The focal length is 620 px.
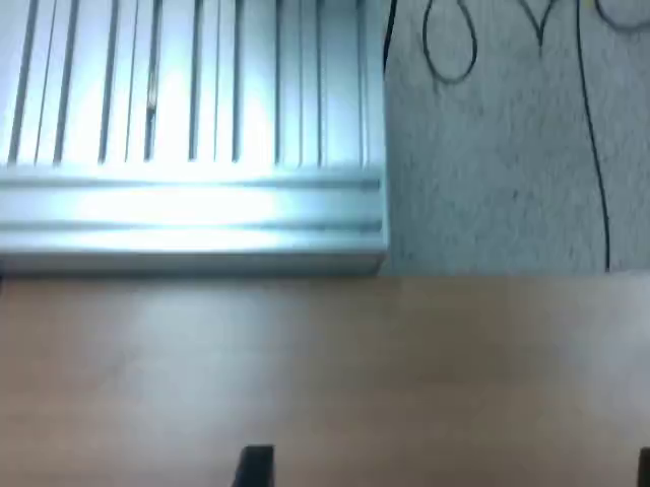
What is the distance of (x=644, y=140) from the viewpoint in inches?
51.99

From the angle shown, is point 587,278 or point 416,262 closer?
point 587,278

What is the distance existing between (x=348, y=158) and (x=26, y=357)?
0.269 m

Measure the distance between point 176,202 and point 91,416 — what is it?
162 millimetres

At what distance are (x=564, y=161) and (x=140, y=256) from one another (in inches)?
42.86

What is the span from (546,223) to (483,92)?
312mm

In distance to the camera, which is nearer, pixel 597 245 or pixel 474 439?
pixel 474 439

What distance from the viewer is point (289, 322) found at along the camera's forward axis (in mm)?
461

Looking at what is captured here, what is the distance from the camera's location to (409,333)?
46.1 cm

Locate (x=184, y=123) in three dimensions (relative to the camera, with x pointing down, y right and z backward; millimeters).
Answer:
(-86, -98, -438)

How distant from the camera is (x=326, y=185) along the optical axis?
1.410 feet

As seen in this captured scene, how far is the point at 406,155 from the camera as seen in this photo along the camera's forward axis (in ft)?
4.226

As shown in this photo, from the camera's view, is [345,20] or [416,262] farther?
[416,262]

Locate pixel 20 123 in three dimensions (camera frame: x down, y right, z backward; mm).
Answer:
(-86, -213, -440)

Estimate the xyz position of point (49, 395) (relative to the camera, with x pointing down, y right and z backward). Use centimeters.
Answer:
(10.5, -19.3, -44.0)

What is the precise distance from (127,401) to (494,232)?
3.105 ft

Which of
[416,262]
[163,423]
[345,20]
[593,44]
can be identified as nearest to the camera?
[163,423]

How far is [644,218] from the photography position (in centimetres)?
126.9

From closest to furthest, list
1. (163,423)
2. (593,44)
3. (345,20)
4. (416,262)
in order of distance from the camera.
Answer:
1. (163,423)
2. (345,20)
3. (416,262)
4. (593,44)

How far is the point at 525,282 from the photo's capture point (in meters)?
0.475

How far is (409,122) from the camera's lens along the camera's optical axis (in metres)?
1.310

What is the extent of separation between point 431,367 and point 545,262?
0.858m

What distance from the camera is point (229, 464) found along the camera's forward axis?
43.1 cm
